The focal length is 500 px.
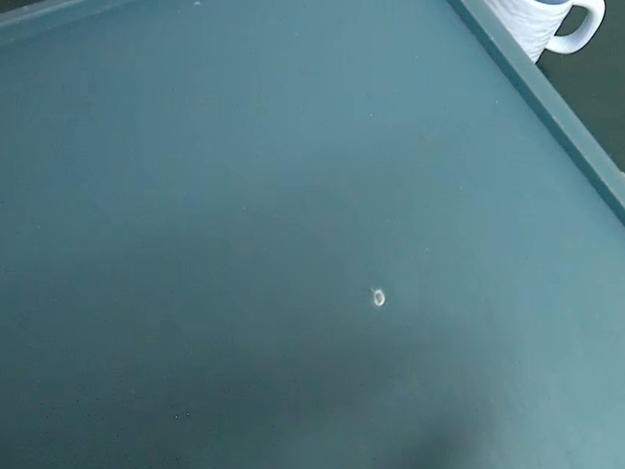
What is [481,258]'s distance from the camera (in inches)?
5.17

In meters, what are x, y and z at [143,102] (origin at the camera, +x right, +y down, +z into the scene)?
(-0.039, -0.030, 0.135)

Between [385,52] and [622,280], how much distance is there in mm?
97

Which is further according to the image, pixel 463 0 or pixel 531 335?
pixel 463 0

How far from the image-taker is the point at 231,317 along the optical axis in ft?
0.39

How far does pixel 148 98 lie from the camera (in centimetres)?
13.6

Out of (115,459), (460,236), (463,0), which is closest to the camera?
(115,459)

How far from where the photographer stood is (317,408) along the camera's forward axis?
0.11 m

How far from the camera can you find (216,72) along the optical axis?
0.462 feet

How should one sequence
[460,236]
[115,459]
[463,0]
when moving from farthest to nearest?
1. [463,0]
2. [460,236]
3. [115,459]

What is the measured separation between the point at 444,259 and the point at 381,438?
4.6cm

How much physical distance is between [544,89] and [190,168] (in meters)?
0.11

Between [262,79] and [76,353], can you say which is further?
[262,79]

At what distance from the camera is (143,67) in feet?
0.45

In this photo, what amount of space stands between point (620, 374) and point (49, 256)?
0.14 meters

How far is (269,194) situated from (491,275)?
6.2cm

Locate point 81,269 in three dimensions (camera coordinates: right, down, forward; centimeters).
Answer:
(-4.6, 0.7, 11.9)

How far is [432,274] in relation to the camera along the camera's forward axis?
12.8cm

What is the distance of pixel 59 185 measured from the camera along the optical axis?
0.12 m

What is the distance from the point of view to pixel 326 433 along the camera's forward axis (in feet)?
0.37

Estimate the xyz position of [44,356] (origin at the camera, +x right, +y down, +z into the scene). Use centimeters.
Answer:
(-5.0, 2.2, 11.2)
